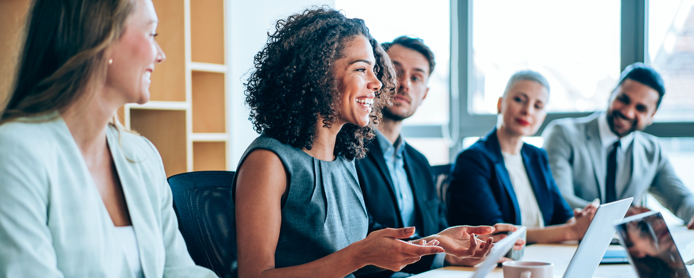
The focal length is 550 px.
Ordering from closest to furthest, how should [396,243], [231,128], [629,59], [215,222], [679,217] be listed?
[396,243]
[215,222]
[679,217]
[231,128]
[629,59]

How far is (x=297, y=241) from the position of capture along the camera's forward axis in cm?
130

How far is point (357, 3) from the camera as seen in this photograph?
4.18 meters

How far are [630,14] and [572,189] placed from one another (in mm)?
1475

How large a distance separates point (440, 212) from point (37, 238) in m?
1.58

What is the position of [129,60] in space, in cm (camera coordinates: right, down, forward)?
(-36, -13, 90)

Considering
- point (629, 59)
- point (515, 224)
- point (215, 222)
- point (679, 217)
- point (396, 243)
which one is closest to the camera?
point (396, 243)

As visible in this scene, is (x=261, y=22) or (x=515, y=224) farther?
(x=261, y=22)

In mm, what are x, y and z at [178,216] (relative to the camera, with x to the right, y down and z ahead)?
(-399, 184, 1304)

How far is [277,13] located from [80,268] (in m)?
2.59

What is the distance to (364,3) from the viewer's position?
4.18 meters

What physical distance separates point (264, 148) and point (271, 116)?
0.14 metres

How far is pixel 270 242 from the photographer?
120cm

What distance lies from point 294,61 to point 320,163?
0.27m

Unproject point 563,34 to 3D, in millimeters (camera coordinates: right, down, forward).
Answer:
(1510, -726, 3838)

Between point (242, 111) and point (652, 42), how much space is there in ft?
8.61

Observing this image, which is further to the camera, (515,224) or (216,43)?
(216,43)

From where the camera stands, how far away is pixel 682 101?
136 inches

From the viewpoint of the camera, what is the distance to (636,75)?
2773mm

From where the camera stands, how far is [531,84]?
7.44 ft

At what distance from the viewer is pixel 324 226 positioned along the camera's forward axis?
132 cm

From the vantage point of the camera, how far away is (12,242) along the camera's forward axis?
0.76 m

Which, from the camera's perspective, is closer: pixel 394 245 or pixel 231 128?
pixel 394 245
